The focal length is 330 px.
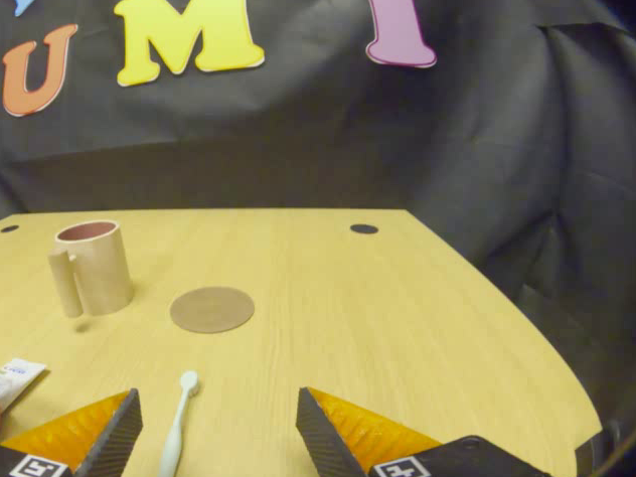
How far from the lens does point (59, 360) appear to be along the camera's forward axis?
20.5cm

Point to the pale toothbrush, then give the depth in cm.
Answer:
(168, 462), 13.9 cm

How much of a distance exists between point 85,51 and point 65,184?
17.85 inches

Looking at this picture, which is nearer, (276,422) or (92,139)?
(276,422)

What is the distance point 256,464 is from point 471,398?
0.180m

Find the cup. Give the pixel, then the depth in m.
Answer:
[93, 267], 0.270 m

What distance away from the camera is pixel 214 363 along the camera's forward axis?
0.247 m

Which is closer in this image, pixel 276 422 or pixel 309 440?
pixel 309 440

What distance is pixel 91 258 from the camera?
266mm

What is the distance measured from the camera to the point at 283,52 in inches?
23.53

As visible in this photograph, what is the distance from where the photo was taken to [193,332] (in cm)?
28.6

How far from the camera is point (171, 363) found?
0.238 metres

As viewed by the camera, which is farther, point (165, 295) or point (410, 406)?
point (165, 295)

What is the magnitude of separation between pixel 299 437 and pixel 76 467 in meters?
0.158

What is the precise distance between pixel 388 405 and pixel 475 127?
0.663m

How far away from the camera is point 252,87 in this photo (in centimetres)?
63.0

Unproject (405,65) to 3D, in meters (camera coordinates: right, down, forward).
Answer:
(0.215, -0.405, 0.581)

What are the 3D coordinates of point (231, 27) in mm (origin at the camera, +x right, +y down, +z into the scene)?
(-150, -556, 580)

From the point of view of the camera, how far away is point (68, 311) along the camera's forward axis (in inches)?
9.38
